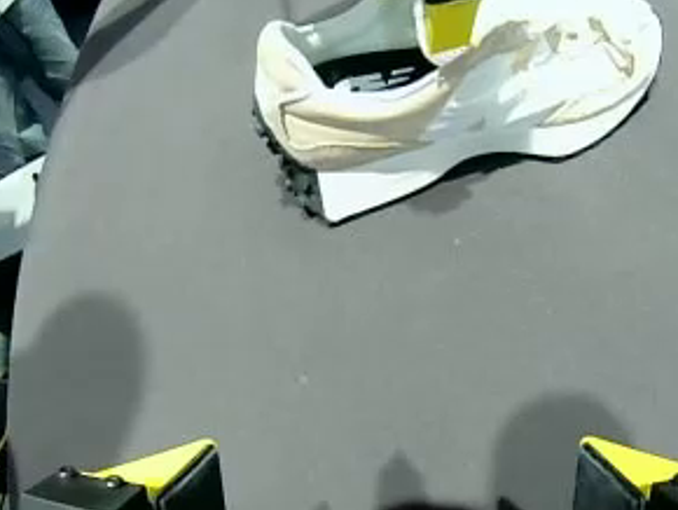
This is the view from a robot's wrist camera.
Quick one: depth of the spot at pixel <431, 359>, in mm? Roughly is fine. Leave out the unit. 260
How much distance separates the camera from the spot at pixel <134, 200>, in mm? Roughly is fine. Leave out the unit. 379
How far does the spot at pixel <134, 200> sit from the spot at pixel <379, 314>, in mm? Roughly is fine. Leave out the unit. 229
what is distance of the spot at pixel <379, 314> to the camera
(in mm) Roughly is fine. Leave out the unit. 280
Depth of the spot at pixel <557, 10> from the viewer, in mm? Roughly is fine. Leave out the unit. 252
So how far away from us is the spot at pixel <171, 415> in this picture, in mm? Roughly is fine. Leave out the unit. 283
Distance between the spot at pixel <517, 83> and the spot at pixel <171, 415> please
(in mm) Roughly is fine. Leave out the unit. 285
